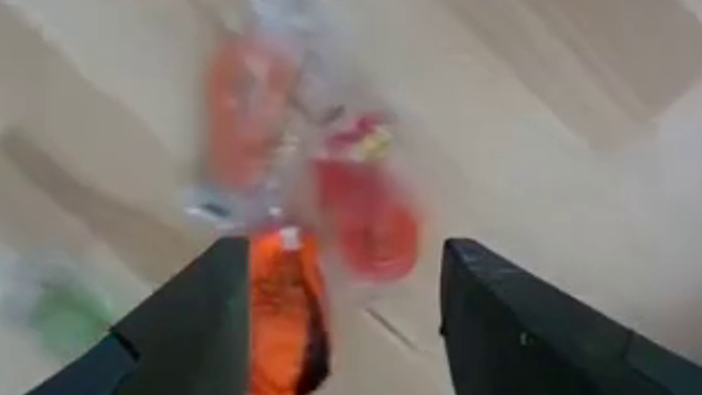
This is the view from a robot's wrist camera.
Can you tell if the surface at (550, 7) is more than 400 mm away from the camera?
no
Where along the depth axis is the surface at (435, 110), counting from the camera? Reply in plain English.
The distance between the lens and the surface at (435, 110) is 219 mm.
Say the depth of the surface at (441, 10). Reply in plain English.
The depth of the surface at (441, 10) is 207 mm.
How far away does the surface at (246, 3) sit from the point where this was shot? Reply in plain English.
Measured from the camera, the surface at (246, 3) is 211 mm away.
